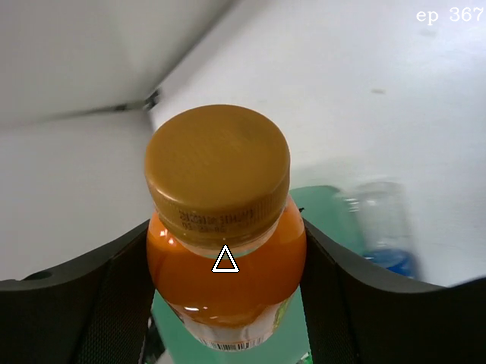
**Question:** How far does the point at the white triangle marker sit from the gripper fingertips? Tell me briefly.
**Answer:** I estimate 6.1 cm.

